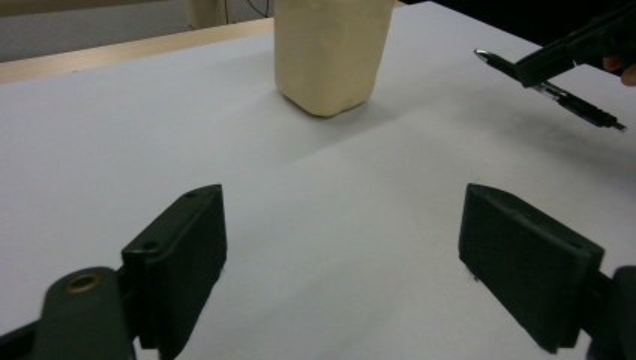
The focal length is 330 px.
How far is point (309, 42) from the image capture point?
267 millimetres

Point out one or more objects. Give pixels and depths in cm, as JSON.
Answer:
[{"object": "cup", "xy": [330, 51], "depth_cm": 26.4}]

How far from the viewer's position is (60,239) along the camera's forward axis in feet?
0.675

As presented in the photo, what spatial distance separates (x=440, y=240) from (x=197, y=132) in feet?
0.725

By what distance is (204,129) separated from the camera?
0.966ft

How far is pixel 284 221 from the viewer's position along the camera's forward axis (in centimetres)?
23.3

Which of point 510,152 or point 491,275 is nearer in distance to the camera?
point 491,275

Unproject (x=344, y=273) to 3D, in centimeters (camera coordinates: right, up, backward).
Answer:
(1.7, -6.0, -20.9)

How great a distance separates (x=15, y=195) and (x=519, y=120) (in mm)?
459

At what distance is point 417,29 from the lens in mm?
518

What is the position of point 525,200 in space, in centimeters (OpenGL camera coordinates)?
(17.4, -1.7, -27.1)

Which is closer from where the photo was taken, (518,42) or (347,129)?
(347,129)

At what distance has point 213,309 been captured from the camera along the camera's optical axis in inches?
7.29

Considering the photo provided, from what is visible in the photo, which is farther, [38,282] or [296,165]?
[296,165]

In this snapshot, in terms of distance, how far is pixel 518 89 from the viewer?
1.342 ft

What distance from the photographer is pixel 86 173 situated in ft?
0.807

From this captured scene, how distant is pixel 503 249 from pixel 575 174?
293 mm

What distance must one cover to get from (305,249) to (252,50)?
11.64 inches
